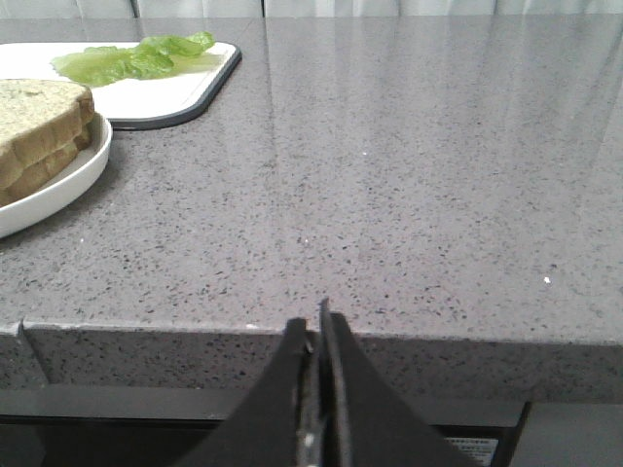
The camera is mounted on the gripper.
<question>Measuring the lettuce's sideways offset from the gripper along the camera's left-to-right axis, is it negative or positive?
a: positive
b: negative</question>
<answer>b</answer>
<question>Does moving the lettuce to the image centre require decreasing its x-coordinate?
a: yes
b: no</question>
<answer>b</answer>
